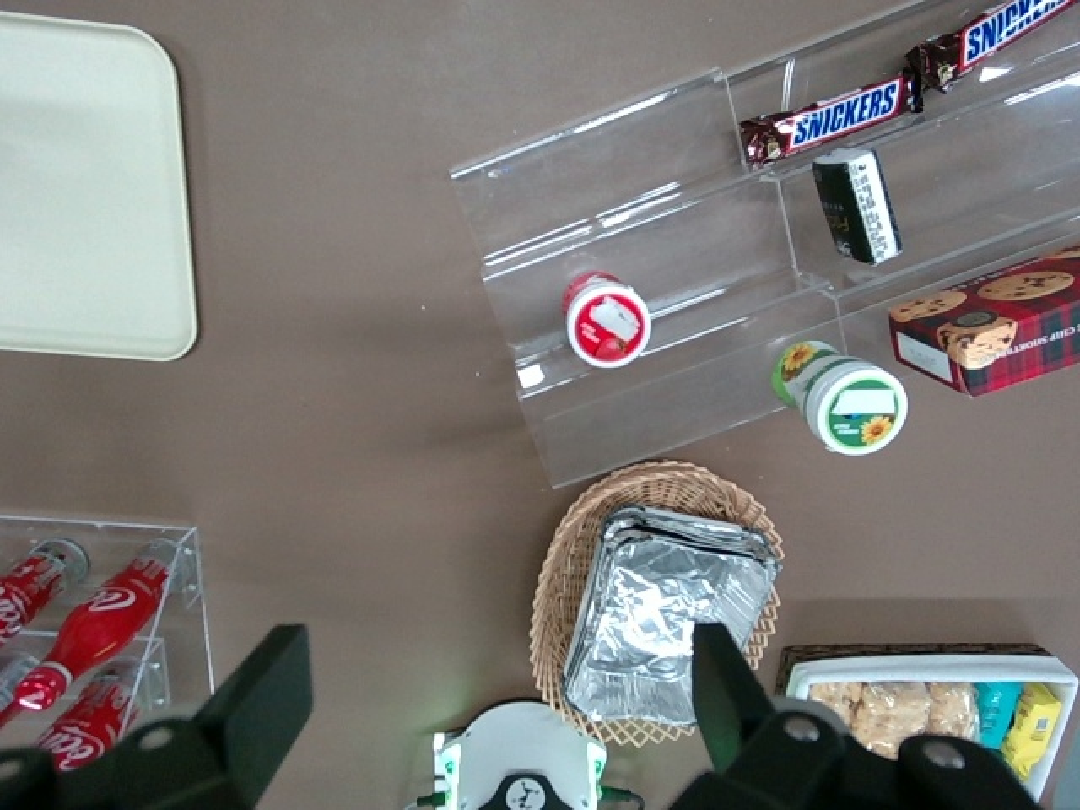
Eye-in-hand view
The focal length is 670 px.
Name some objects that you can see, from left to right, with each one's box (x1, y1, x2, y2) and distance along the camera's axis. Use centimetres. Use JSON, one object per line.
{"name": "clear plastic organizer", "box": [451, 0, 1080, 486], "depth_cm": 57.7}
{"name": "wicker basket", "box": [530, 461, 783, 748], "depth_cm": 62.1}
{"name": "silver foil package", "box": [564, 506, 781, 726], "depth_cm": 56.9}
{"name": "chocolate bar", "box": [739, 71, 918, 169], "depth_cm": 47.5}
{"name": "green white round container", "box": [773, 341, 908, 456], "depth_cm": 37.7}
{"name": "small black box", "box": [813, 148, 903, 265], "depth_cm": 42.3}

